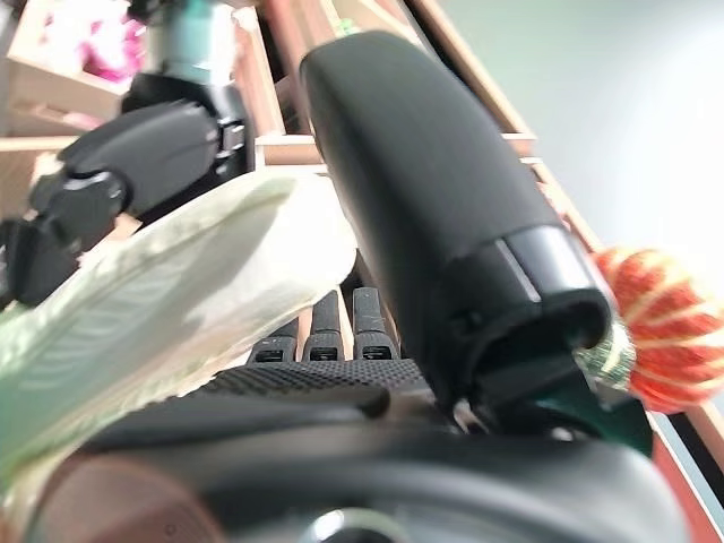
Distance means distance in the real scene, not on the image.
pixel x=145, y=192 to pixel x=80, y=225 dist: 3.0 centimetres.
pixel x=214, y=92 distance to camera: 19.5 centimetres.
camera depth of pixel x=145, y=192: 15.8 centimetres.
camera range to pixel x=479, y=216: 5.8 centimetres.
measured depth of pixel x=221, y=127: 19.1 centimetres.
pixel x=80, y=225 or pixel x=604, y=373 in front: Pixel x=80, y=225.
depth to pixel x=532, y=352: 6.1 centimetres.
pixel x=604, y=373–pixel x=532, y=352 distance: 40.1 centimetres.
